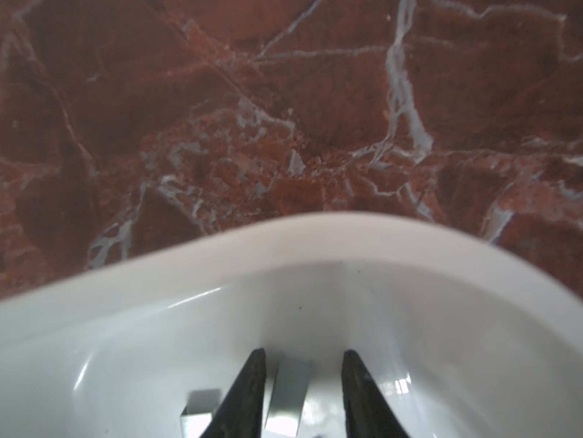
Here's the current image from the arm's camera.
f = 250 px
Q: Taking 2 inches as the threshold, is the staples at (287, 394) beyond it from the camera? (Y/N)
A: Y
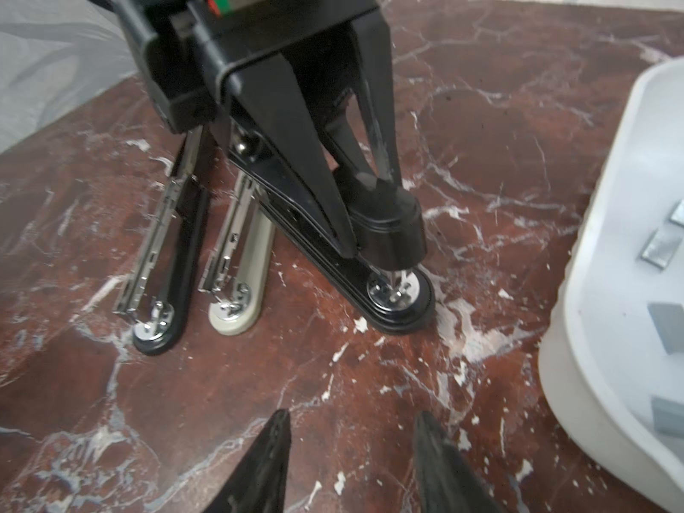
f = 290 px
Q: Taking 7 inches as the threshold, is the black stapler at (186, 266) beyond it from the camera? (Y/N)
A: Y
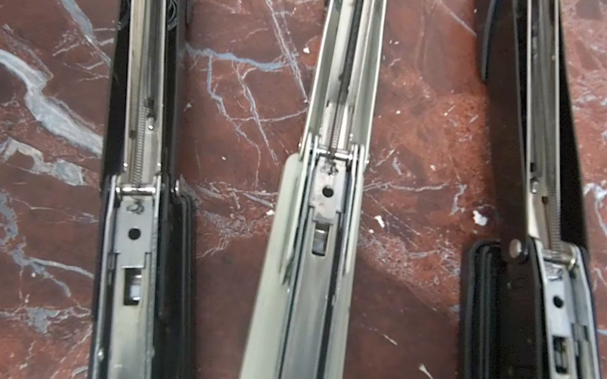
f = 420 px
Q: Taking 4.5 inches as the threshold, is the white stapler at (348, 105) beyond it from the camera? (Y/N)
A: Y
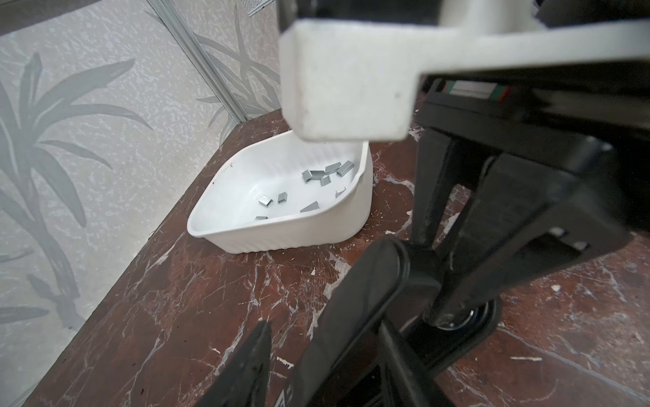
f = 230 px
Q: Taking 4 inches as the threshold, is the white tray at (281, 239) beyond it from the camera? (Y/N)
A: Y
